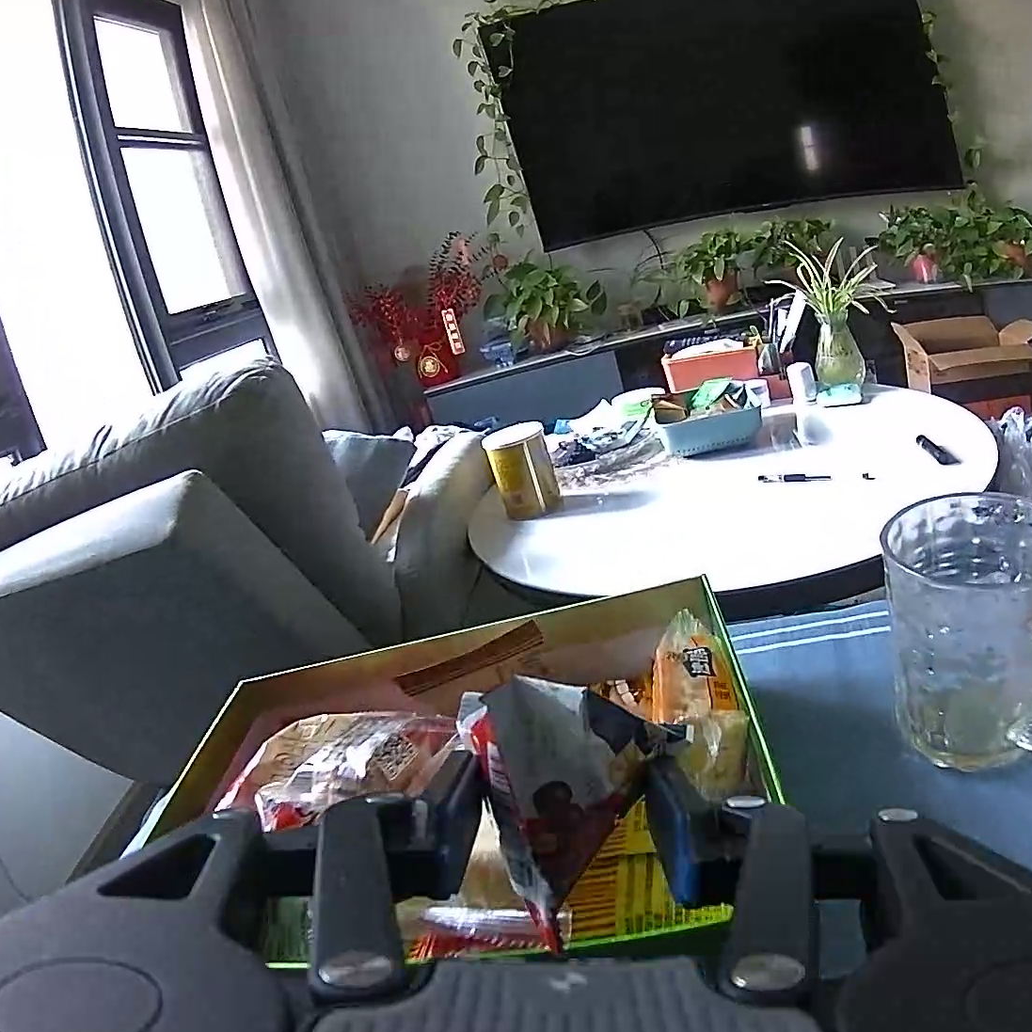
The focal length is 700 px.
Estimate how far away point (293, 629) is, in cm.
60.0
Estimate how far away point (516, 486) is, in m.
0.94
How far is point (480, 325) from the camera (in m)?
2.31
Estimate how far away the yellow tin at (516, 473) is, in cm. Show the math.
Actual span ≈ 8.2 cm
Edge pixels: (494, 480), (553, 462)
Span in pixels = √((553 - 494)² + (480 - 462)²) = 62 px
Depth = focal length · actual span / span in pixels = 700 · 8.2 / 62 = 92.6 cm
